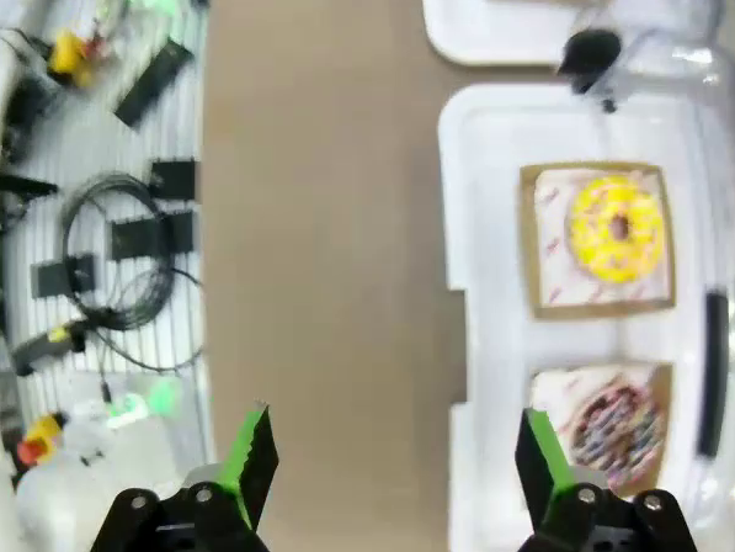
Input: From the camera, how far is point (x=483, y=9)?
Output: 15.1 inches
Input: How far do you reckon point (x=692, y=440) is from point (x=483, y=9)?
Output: 19.1 inches
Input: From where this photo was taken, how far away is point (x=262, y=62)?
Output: 16.7 inches
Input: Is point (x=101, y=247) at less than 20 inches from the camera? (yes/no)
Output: No
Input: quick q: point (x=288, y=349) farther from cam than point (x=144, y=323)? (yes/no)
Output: No
